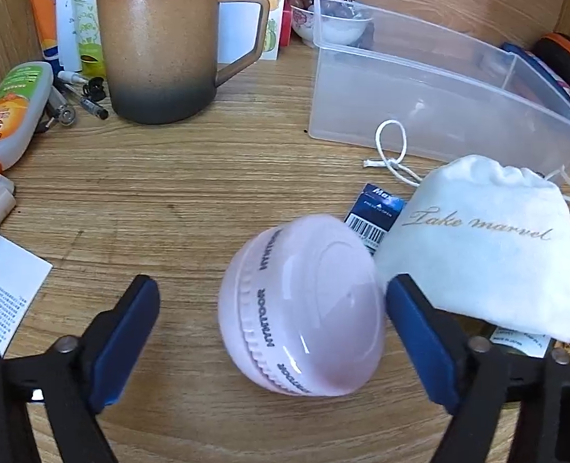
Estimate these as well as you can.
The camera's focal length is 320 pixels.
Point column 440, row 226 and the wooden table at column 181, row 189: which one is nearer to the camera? Point column 440, row 226.
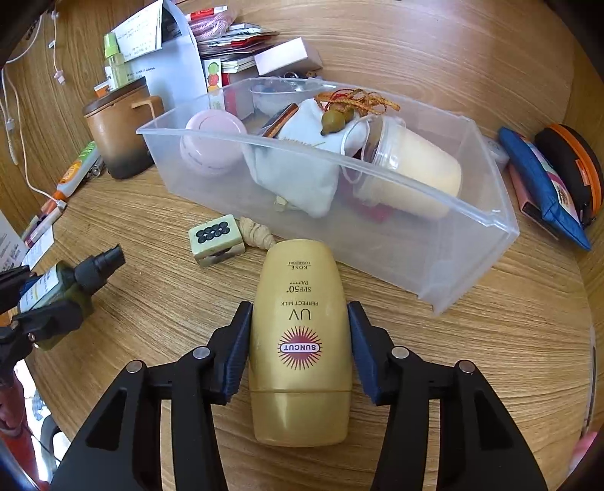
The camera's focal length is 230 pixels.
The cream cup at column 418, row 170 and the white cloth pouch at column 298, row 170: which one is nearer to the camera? The white cloth pouch.
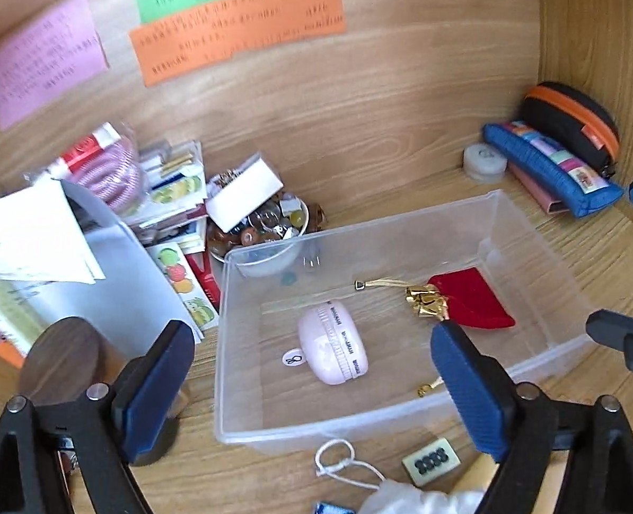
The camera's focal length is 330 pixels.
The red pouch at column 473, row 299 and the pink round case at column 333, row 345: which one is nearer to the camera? The pink round case.
